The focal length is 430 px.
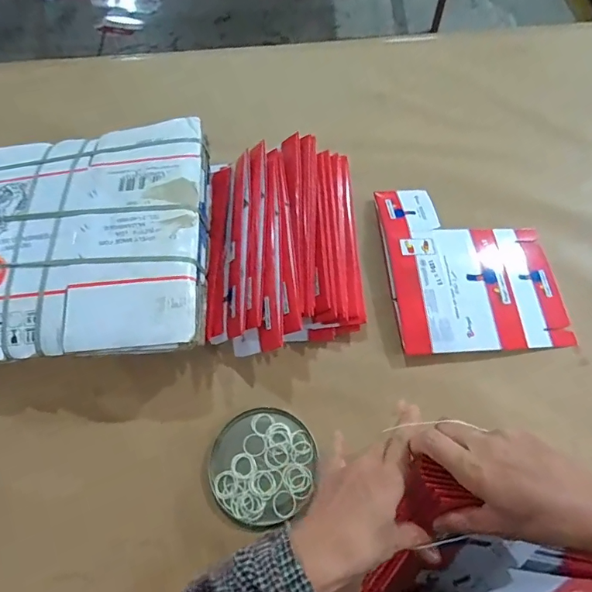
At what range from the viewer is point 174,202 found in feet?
2.474

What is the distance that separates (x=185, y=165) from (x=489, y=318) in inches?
23.77

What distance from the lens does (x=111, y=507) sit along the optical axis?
68.5cm

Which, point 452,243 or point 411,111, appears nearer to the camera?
point 452,243

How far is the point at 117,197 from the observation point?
0.765 meters

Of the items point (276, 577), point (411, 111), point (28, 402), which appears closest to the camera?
point (276, 577)

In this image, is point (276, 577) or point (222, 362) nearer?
point (276, 577)

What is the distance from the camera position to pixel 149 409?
74.0cm

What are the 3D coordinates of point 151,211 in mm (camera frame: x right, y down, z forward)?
(-249, -145, 748)

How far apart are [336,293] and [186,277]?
0.253m

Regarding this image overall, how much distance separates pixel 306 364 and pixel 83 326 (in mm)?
368

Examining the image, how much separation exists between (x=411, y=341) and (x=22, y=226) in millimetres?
713

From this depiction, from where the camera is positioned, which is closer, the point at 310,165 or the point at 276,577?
the point at 276,577

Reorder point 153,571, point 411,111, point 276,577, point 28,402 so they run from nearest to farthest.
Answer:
point 276,577 → point 153,571 → point 28,402 → point 411,111

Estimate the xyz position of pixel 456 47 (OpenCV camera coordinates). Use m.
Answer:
(0.375, -0.579, 1.013)

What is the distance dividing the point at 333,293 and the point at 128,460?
1.434 feet

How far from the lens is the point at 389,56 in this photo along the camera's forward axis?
1017 mm

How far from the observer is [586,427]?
69.2 centimetres

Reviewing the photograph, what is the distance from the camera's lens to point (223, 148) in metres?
1.044

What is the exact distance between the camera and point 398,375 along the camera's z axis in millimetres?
733

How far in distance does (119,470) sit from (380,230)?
0.627m

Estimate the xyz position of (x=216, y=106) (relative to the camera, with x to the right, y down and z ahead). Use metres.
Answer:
(-0.184, -0.439, 1.007)

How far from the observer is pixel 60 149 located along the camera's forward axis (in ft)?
2.825
